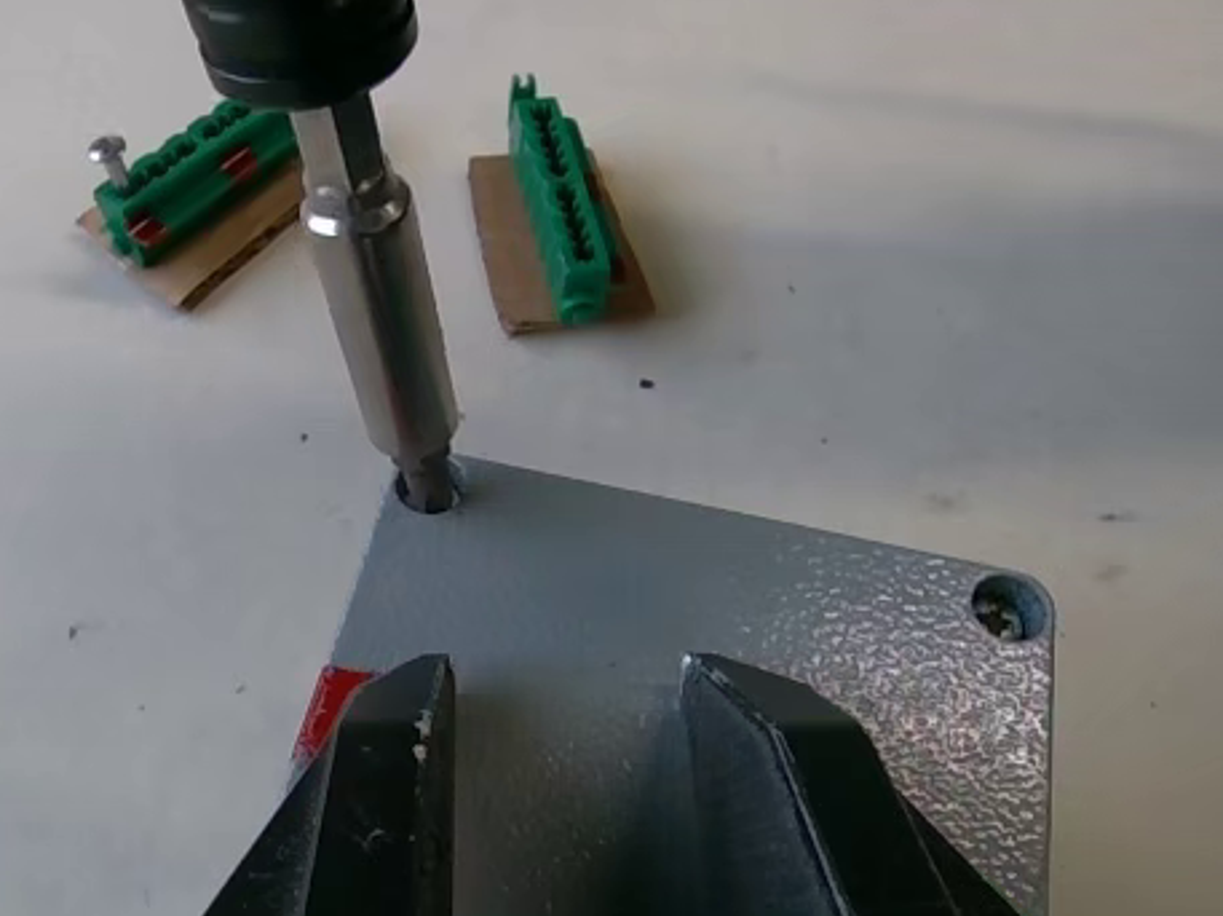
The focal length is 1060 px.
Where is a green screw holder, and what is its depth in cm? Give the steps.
Pixel: (236, 145)
Edge pixels: (171, 139), (221, 212)
Span in the image = sqrt((221 - 171)^2 + (212 - 139)^2) = 88 px
Physical span ≈ 1.5 cm
Distance from the camera = focal length * physical span / span in the image = 1060 * 1.5 / 88 = 18.1 cm
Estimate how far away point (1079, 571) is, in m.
0.170
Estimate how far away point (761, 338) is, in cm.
19.2
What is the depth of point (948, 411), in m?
0.185
